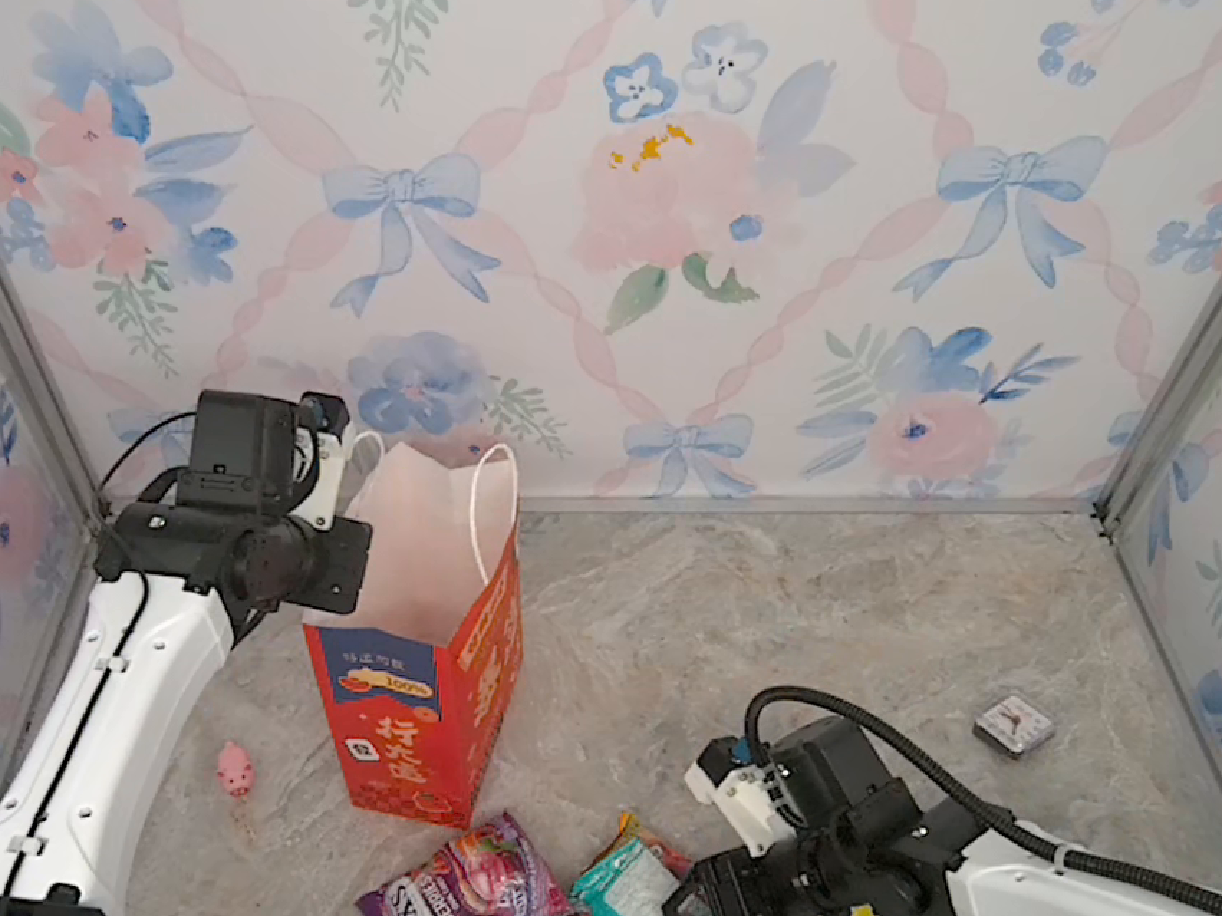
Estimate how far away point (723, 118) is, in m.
0.93
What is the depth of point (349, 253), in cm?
103.2
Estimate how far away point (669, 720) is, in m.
1.05
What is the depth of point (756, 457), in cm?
123.1
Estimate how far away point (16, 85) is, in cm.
90.0
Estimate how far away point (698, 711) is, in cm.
105.7
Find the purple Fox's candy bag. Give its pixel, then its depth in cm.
(481, 902), 87.3 cm
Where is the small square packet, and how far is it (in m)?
(1011, 722), 1.024 m
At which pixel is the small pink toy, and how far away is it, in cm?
(233, 770), 98.8 cm
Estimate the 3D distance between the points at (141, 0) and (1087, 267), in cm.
87.8
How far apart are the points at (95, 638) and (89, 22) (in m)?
0.61
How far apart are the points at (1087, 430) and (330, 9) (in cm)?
89.0
